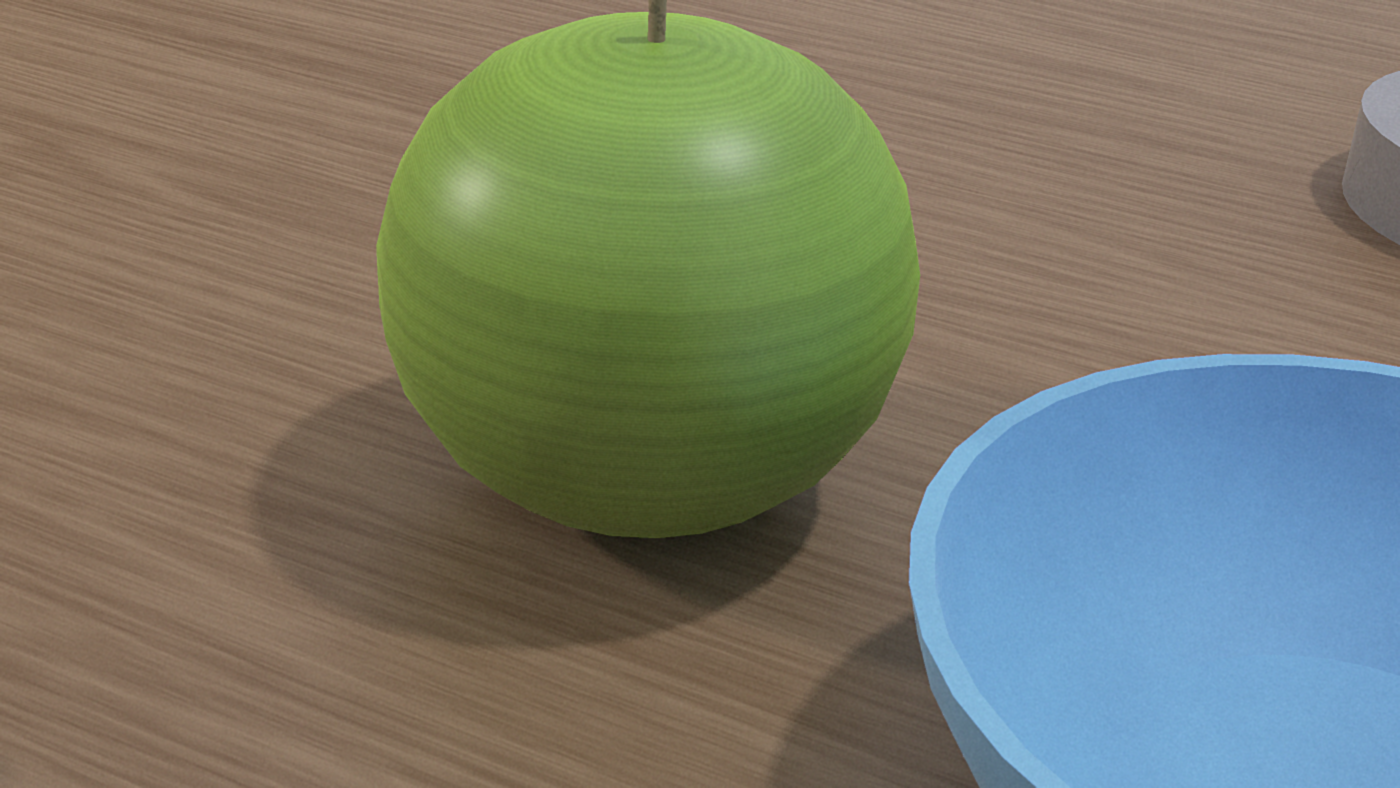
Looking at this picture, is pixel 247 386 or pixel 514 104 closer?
pixel 514 104

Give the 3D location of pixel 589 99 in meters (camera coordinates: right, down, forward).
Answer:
(-0.015, -0.039, 0.258)

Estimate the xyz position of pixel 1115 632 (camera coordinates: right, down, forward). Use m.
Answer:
(0.057, 0.033, 0.266)

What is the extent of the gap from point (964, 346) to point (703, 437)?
0.338 feet

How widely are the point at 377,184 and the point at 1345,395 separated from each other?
0.203 m

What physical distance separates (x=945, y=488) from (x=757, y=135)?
53mm

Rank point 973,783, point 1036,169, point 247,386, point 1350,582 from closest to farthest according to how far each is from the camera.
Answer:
point 973,783 → point 1350,582 → point 247,386 → point 1036,169

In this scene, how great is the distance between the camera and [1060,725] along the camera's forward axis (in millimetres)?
250

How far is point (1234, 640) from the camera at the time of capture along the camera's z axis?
271mm

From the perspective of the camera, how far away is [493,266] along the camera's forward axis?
25.5 centimetres

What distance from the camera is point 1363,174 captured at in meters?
0.399

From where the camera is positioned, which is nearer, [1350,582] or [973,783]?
[973,783]

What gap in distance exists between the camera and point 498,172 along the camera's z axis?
0.842 feet

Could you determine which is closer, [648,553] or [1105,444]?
[1105,444]

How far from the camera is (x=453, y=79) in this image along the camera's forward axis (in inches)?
17.47

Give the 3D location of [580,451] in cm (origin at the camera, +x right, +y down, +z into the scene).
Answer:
(-1.6, 0.8, 26.0)

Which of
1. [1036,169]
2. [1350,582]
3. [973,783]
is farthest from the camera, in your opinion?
[1036,169]

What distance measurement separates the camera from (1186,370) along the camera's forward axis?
272 millimetres

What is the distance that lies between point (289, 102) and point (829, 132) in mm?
199

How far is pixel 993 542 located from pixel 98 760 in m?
0.119

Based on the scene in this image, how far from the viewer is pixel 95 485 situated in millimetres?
301

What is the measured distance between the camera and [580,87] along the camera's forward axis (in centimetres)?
26.0

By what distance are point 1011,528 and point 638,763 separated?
0.058m
